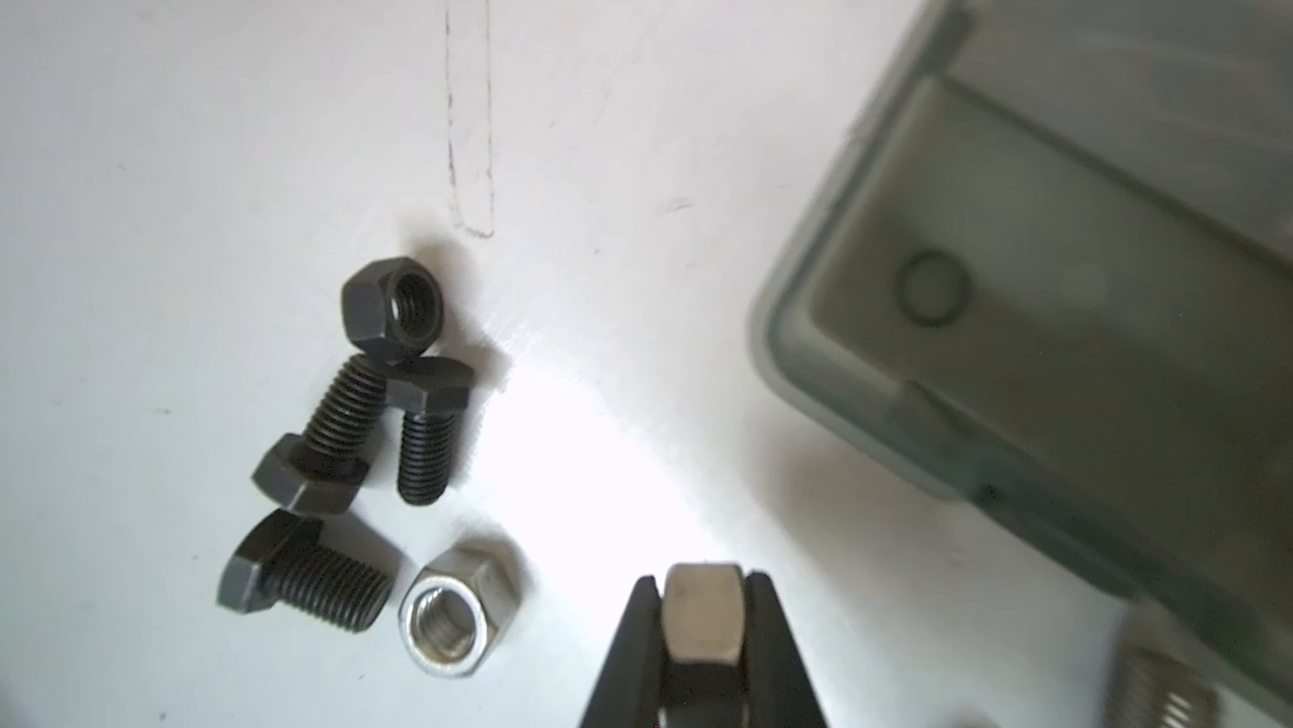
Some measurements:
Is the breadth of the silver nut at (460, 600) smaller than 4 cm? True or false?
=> true
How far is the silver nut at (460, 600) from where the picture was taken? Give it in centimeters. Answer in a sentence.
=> That's 13.5 cm.
